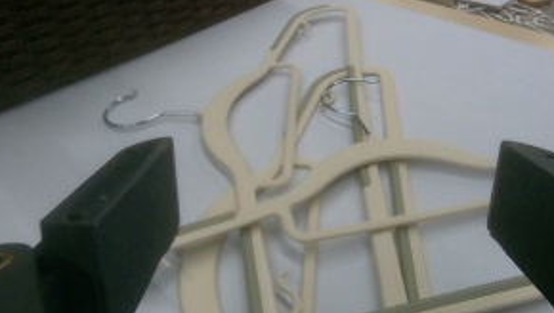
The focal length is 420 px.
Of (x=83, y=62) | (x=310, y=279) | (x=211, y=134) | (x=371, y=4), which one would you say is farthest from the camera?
(x=371, y=4)

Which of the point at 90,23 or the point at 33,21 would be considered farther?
the point at 90,23

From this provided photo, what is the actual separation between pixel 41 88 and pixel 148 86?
0.085m

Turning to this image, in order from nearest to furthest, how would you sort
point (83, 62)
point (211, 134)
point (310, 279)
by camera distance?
point (310, 279) < point (211, 134) < point (83, 62)

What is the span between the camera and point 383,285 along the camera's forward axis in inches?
8.29

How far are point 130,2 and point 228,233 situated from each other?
24.9 centimetres

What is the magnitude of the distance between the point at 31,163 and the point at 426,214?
0.261 metres

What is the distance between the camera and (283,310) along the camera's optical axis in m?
0.204

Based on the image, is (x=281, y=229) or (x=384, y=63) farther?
(x=384, y=63)

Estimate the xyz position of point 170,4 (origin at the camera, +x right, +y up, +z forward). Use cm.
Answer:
(-10.5, 15.1, 40.7)

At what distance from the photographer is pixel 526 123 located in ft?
1.009

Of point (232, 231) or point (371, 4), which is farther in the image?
point (371, 4)

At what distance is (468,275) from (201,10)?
361 millimetres

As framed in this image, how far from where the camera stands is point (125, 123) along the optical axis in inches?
12.68

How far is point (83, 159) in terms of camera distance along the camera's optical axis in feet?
0.957

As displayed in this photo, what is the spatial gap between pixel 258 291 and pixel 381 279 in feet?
0.204

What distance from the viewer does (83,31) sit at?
1.153ft

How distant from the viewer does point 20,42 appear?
12.63 inches

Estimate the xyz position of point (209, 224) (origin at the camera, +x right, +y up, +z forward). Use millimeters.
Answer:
(-38, -38, 241)

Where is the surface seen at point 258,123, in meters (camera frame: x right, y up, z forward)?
(-0.013, 0.026, 0.318)

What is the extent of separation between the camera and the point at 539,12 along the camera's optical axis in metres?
1.870

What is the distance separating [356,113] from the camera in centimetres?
32.1

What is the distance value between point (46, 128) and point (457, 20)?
47.2cm
